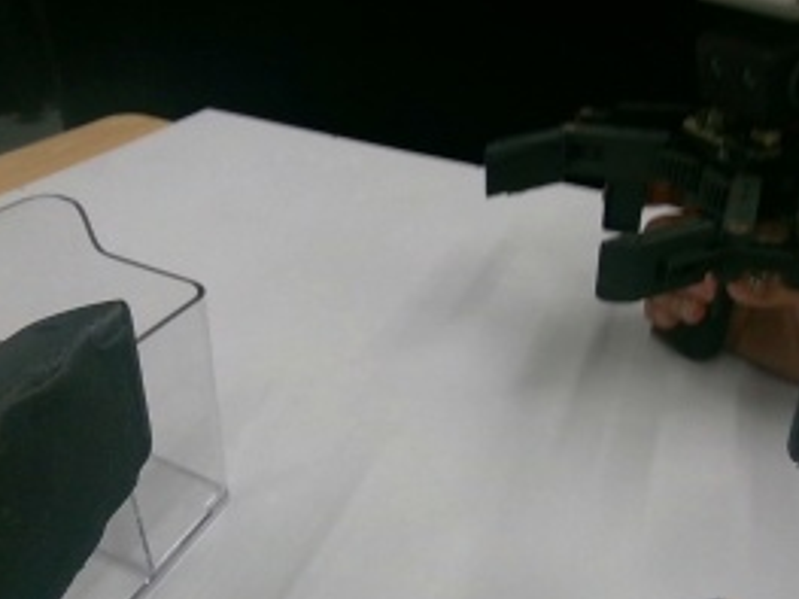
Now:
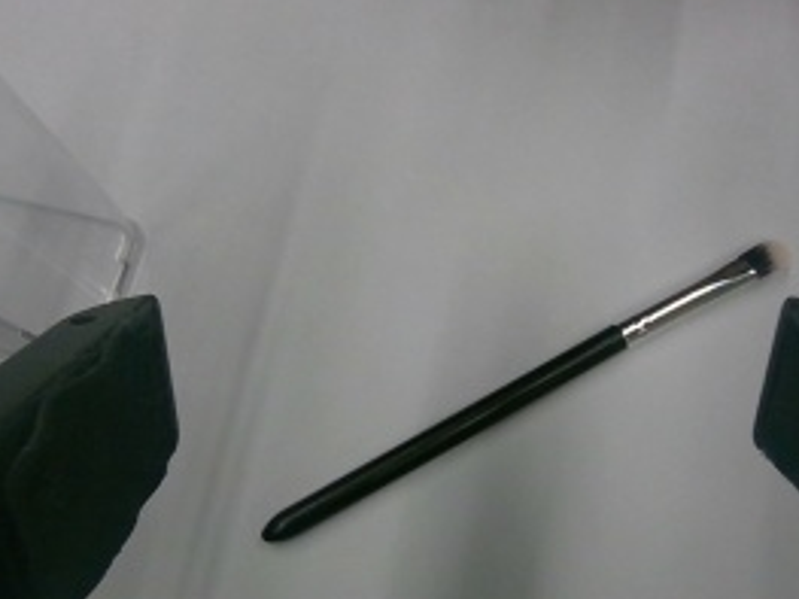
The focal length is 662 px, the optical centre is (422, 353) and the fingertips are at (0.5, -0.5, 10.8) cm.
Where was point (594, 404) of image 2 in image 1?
out of view
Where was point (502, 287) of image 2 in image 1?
[499, 589]
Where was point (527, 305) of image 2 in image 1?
out of view
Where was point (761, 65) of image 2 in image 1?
[714, 480]
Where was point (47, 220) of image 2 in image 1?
[163, 470]
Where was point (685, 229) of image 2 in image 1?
[652, 577]
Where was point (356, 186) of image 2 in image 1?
[399, 498]
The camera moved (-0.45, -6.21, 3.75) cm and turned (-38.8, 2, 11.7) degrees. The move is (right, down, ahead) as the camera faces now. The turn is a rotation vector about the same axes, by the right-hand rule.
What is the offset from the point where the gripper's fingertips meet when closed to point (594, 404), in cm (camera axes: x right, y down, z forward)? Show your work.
In image 1: out of view, so can't triangulate
Estimated depth ≈ 17.2 cm
Right of the camera = (x − centre x) × depth / focal length = (594 − 422) × 17.2 / 662 = 4.5 cm
Down from the camera = (y − centre y) × depth / focal length = (404 − 353) × 17.2 / 662 = 1.3 cm
Offset = (right, down, depth) − fingertips = (4.5, 1.3, 17.2) − (0.5, -0.5, 10.8) = (4.0, 1.8, 6.4) cm
Is that point where the fingertips would close? no
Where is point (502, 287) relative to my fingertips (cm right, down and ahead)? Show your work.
In image 1: (499, 589)
Lens distortion: small
With the camera's turn undone = (499, 589) rotated by (38.8, -2, -11.7) degrees = (474, 107)
Parallax in y = 107 − 287 = -180 px
Pixels from centre = 107 − 353 = -246 px
Depth = (focal length × move down − pixels from centre × move ahead) / parallax = (662 × (-6.21) − (-246) × 3.75) / (-180) = (-4111.02 − (-922.5)) / (-180) = -3188.52 / (-180) = 17.7 cm
Right of the camera = (x − centre x) × depth / focal length = (502 − 422) × 17.7 / 662 = 2.1 cm
Down from the camera = (y − centre y) × depth / focal length = (287 − 353) × 17.7 / 662 = -1.8 cm
Offset = (right, down, depth) − fingertips = (2.1, -1.8, 17.7) − (0.5, -0.5, 10.8) = (1.6, -1.3, 6.9) cm
Is that point where the fingertips would close? no
